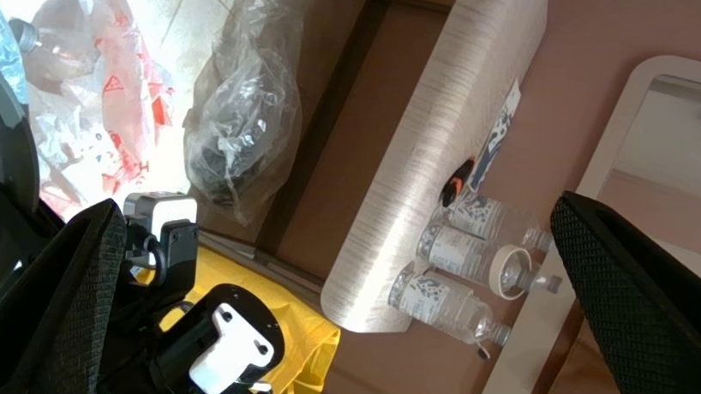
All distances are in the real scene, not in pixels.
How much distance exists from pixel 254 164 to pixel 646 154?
2.289ft

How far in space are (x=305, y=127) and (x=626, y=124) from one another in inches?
24.05

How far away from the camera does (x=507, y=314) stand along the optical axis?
40.39 inches

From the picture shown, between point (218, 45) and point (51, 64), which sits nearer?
point (51, 64)

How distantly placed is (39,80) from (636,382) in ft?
2.058

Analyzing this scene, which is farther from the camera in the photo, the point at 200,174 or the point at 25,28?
the point at 200,174

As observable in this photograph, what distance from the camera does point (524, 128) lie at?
111.2 cm

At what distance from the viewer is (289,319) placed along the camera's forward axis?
0.799m

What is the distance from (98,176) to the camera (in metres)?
0.476

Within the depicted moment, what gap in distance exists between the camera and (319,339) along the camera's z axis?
31.71 inches

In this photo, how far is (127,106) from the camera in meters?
0.514

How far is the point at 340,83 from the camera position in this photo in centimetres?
125.9

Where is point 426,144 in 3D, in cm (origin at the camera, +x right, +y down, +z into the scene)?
(9.9, -6.9, 78.1)

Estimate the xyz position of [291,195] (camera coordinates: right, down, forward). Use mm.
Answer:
(-134, 0, 1227)

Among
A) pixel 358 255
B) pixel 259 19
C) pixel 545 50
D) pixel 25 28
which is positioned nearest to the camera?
pixel 25 28

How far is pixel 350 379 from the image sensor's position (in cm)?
109.3

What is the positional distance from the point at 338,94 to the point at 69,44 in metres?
0.729

